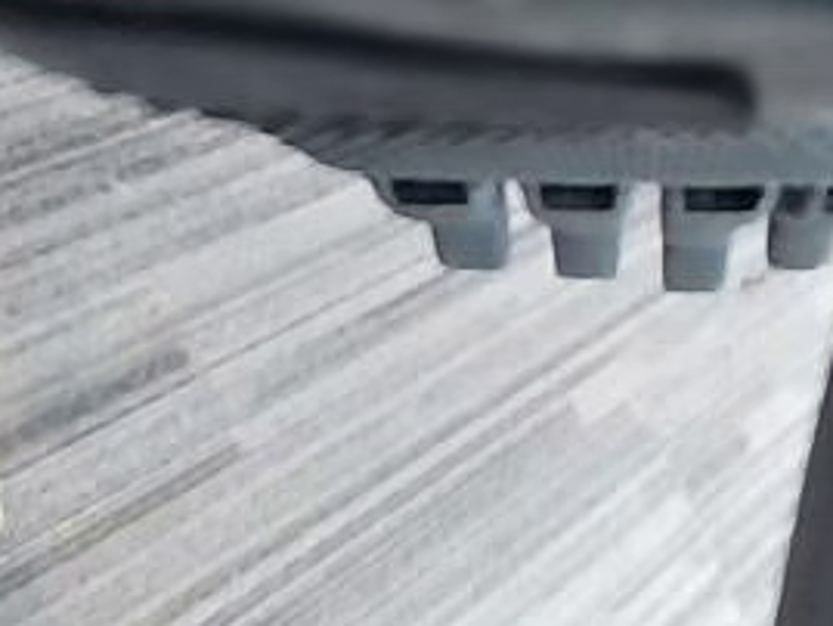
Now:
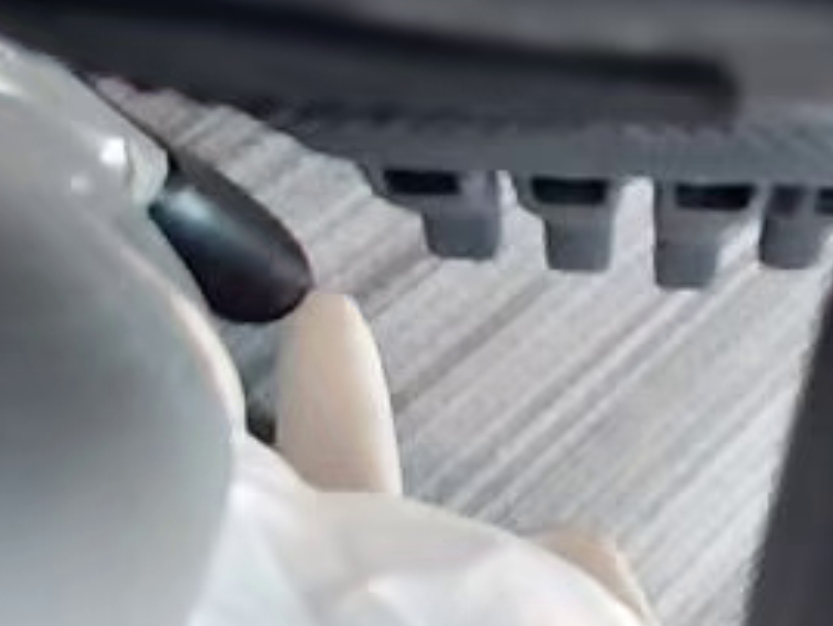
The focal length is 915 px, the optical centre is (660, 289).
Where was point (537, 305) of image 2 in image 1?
[223, 476]
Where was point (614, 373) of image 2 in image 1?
[294, 565]
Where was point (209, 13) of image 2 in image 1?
on the gripper
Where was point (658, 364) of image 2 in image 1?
[346, 559]
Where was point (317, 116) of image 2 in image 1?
on the gripper
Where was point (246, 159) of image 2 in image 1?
out of view
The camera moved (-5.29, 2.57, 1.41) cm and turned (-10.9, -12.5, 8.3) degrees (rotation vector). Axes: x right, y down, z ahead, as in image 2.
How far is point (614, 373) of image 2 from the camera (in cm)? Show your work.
In image 1: (294, 565)
Lens distortion: small
With the camera's turn undone = (294, 565) rotated by (10.9, 12.5, -8.3) degrees = (547, 405)
Parallax in x = 547 - 614 = -67 px
Pixels from centre = 547 - 660 = -113 px
Depth = (focal length · move right - pixels from centre · move ahead) / parallax = (915 · (-5.29) - (-113) · 1.41) / (-67) = (-4840.35 - (-159.33)) / (-67) = -4681.02 / (-67) = 69.9 cm
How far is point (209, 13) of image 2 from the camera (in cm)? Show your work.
In image 1: it moves with the camera, so can't triangulate
Estimated depth ≈ 5.5 cm
